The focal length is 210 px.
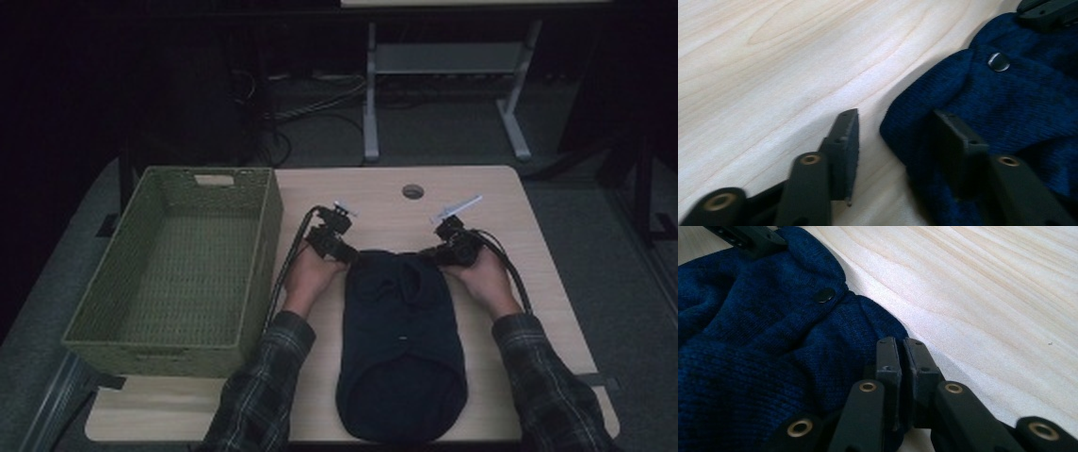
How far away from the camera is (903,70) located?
0.427 feet

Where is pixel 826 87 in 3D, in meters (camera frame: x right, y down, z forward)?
(-0.030, -0.015, 0.118)

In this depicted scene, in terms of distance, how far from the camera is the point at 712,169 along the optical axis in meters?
0.098

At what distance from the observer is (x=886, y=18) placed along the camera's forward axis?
0.455ft

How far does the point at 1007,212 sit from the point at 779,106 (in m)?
0.109

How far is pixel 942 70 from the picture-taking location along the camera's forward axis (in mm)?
100

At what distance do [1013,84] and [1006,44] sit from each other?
0.036 meters

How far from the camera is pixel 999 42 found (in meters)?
0.122

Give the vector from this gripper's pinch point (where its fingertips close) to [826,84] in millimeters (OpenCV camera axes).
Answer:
(-39, -24, 5)

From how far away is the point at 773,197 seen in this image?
0.065 m

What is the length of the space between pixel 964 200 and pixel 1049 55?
0.097m

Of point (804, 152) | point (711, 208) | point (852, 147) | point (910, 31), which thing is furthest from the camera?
point (910, 31)

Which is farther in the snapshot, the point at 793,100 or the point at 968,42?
the point at 968,42

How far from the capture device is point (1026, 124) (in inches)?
3.50

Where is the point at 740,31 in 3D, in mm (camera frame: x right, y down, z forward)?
(-81, -48, 119)

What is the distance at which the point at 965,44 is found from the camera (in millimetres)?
145

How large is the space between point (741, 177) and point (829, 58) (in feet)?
0.259

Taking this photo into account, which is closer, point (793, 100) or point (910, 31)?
point (793, 100)

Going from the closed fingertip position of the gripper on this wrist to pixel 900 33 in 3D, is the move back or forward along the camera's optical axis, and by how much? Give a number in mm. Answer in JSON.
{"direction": "forward", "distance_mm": 24}

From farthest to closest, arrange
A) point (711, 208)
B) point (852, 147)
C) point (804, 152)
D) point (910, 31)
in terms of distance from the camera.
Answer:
point (910, 31) > point (804, 152) > point (852, 147) > point (711, 208)

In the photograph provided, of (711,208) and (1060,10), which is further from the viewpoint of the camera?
(1060,10)

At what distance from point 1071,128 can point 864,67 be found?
0.105 metres

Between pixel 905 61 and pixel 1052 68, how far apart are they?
0.078 meters

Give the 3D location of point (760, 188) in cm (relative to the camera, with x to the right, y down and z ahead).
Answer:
(-5.8, 3.7, 9.9)

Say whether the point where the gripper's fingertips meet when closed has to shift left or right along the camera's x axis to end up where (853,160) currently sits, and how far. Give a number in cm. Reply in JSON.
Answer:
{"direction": "left", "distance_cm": 2.0}

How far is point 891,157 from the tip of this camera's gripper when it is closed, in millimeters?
18

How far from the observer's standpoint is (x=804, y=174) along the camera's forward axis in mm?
60
